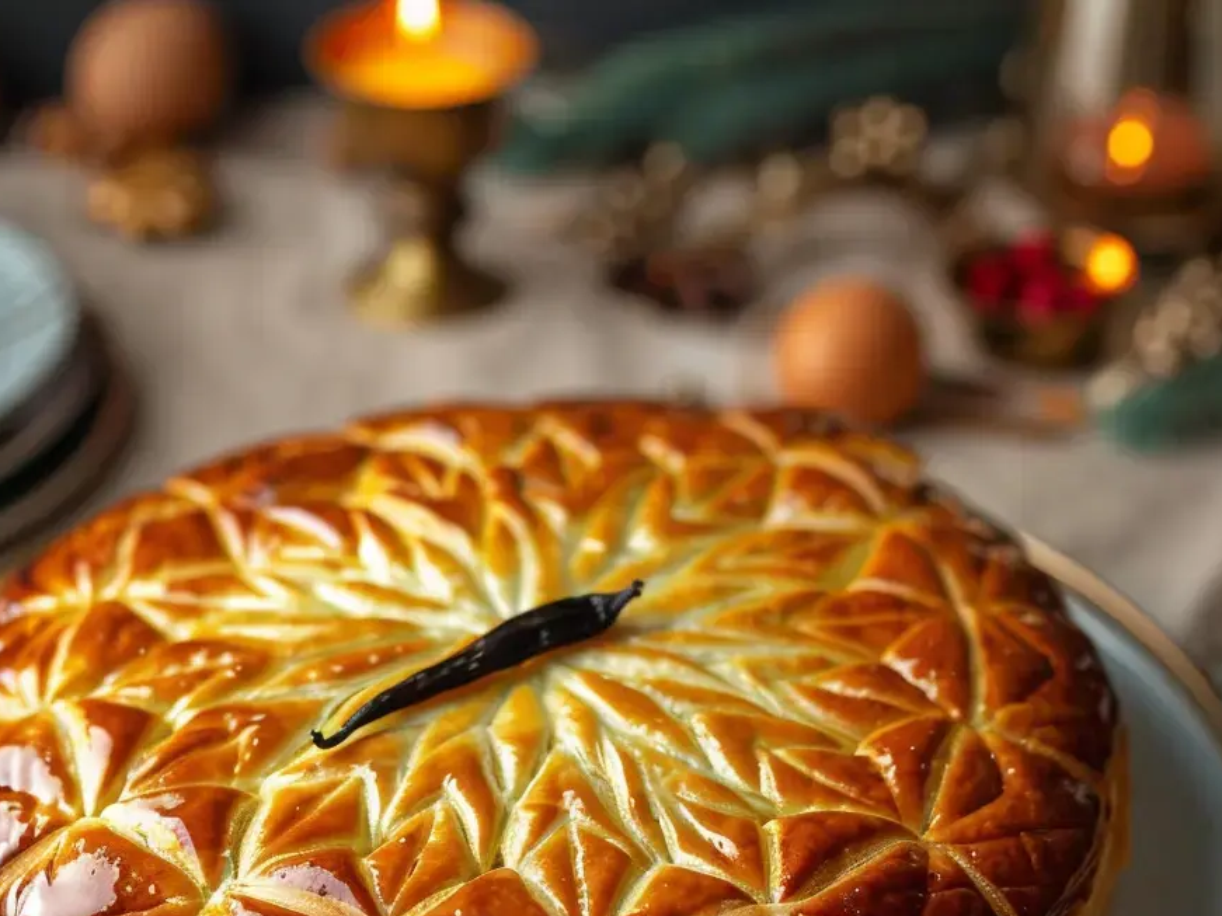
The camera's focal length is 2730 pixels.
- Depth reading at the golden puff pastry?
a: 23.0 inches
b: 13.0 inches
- a
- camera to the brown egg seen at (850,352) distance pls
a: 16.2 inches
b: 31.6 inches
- b
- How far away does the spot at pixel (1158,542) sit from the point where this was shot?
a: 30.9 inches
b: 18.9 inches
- a
